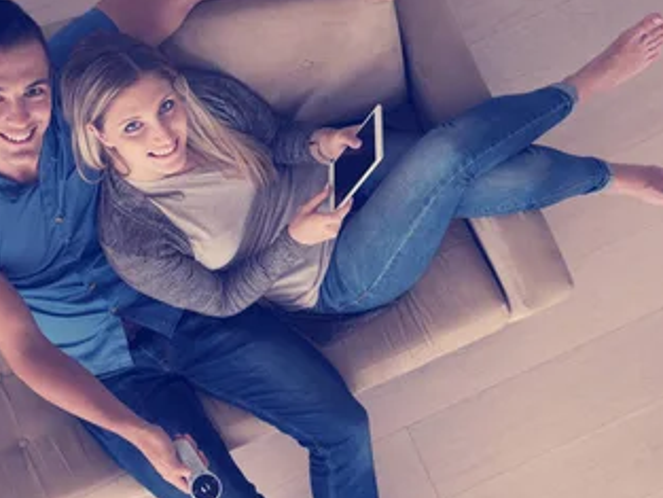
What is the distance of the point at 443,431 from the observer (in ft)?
8.15

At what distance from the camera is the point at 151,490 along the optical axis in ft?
6.80

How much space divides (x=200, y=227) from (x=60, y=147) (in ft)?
0.95

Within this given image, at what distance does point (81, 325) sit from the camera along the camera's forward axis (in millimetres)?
2044

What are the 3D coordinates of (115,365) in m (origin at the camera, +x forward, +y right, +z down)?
(2.08, -0.43, 0.23)

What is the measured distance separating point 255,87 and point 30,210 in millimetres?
485

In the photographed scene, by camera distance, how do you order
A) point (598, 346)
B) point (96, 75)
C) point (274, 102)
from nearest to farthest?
point (96, 75) < point (274, 102) < point (598, 346)

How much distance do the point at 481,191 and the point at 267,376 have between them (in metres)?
0.56

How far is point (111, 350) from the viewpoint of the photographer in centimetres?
206

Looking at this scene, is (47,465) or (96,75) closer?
(96,75)

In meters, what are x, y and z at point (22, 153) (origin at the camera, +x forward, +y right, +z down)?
(1.84, -0.55, -0.17)

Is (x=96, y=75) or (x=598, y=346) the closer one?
(x=96, y=75)

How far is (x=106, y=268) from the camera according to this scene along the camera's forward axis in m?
2.03

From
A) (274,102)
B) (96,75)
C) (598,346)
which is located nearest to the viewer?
(96,75)

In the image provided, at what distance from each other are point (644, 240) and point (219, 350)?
112 cm

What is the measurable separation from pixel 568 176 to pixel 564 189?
27mm

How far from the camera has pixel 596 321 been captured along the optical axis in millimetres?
2505

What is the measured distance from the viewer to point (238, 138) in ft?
6.23

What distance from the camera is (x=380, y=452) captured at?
2481mm

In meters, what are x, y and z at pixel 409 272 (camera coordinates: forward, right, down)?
(2.03, 0.15, 0.05)

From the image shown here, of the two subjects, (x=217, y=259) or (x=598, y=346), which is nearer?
(x=217, y=259)

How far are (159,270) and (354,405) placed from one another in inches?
20.2

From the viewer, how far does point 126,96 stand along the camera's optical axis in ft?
5.63
